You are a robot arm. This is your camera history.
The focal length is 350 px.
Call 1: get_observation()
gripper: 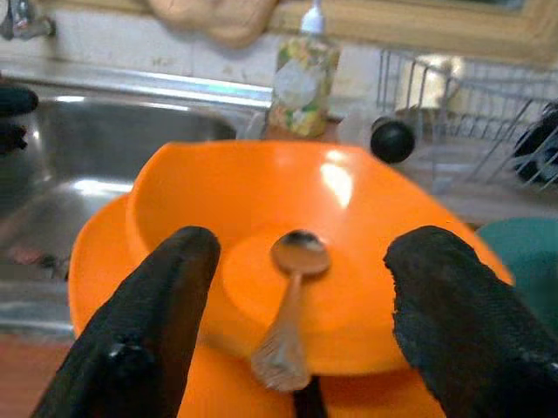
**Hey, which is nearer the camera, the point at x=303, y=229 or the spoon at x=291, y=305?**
spoon at x=291, y=305

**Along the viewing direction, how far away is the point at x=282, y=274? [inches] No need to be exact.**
9

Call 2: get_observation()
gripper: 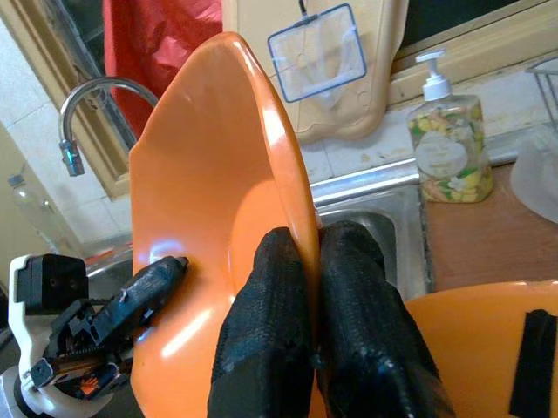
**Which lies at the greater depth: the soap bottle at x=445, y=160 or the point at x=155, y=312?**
soap bottle at x=445, y=160

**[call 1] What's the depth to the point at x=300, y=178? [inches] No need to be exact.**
11

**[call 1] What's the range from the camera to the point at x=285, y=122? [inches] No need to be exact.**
19

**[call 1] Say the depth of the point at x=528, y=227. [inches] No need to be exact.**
11

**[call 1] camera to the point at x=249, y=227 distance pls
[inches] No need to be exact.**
10

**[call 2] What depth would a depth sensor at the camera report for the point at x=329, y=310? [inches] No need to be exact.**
3

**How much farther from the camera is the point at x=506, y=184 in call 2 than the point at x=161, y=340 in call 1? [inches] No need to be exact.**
15

